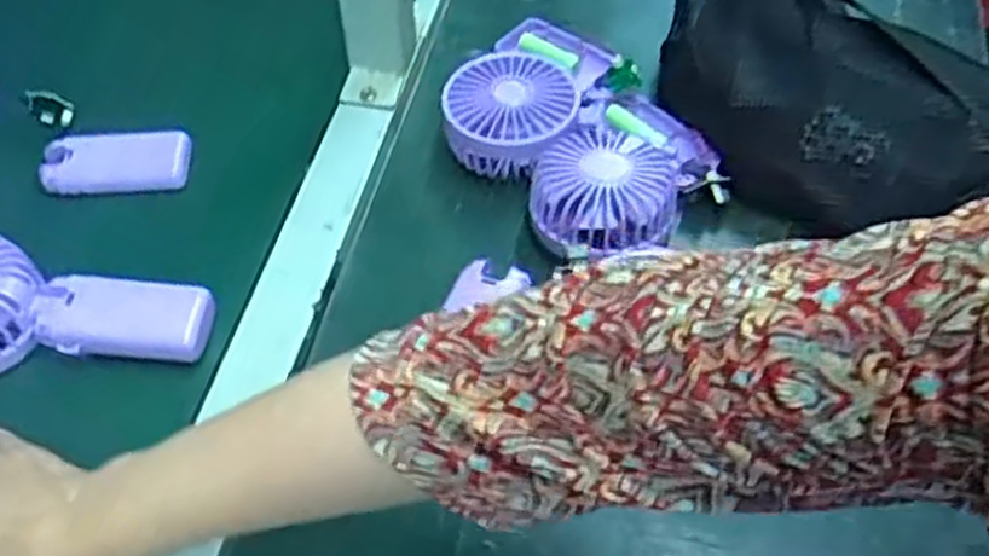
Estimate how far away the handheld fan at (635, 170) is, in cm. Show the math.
Edges: (676, 120), (551, 254)
Actual size ≈ 11.2 cm
Size in pixels = √((676 - 551)² + (254 - 120)²) = 183 px
Focal length ≈ 940 px
Depth = focal length · actual size / size in pixels = 940 · 11.2 / 183 = 57.5 cm
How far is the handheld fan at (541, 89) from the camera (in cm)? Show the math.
Edges: (570, 32), (457, 162)
Actual size ≈ 11.4 cm
Size in pixels = √((570 - 457)² + (162 - 32)²) = 172 px
Depth = focal length · actual size / size in pixels = 940 · 11.4 / 172 = 62.3 cm
